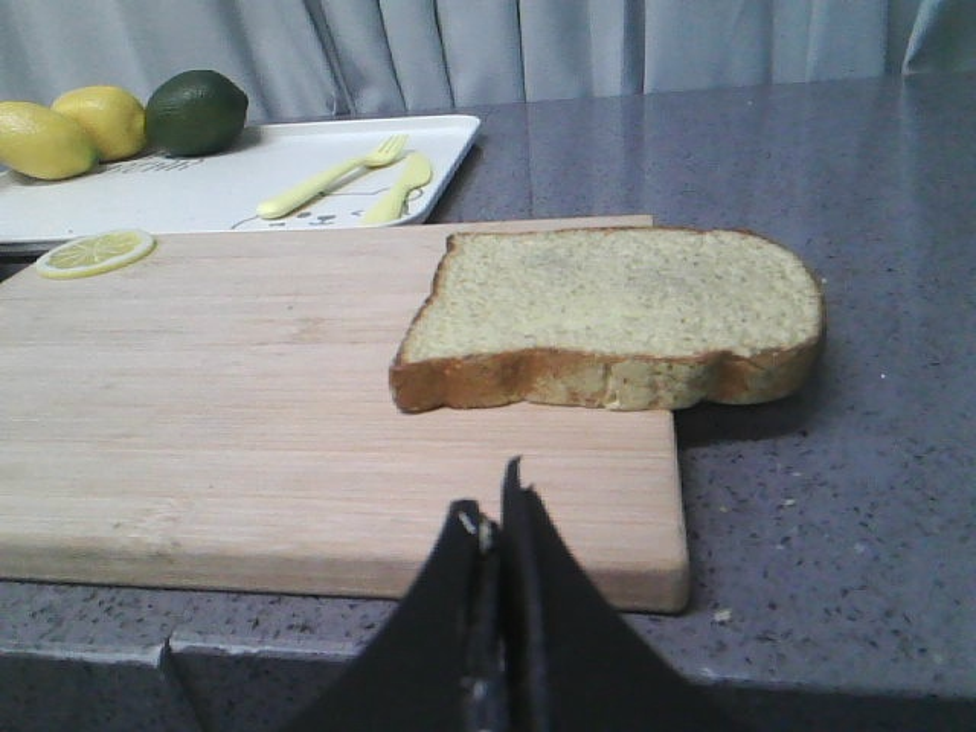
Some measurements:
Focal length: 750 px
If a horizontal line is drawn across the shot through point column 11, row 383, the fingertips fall below it.
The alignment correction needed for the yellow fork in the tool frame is 0.110 m to the left and 0.001 m up.
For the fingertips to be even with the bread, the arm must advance 0.147 m.
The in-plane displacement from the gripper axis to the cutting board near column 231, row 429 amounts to 0.088 m to the left and 0.042 m down.
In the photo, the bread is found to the right of the gripper.
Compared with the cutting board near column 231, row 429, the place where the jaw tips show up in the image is lower.
